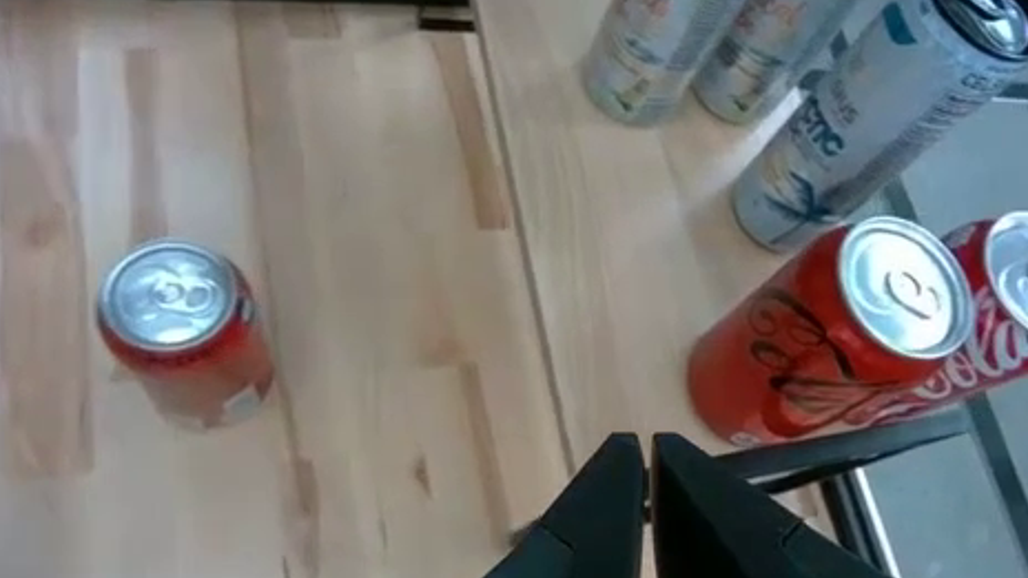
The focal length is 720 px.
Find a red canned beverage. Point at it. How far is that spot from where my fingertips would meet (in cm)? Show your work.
Where the fingertips would meet: pixel (658, 468), depth ~ 10.9 cm
Red canned beverage: pixel (178, 317), depth ~ 31.1 cm
Forward = object depth - fingertip depth = 31.1 - 10.9 = 20.2 cm
Right of the fingertips ~ -18.9 cm
Down from the fingertips ~ -3.0 cm
Distance = sqrt(forward**2 + right**2 + down**2) = sqrt(20.2**2 + (-18.9)**2 + (-3.0)**2) = 27.8 cm
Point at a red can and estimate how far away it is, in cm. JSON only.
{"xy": [1020, 253], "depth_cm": 26.9}
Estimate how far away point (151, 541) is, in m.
0.385
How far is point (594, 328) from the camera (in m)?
0.346
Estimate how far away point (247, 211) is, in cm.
46.5
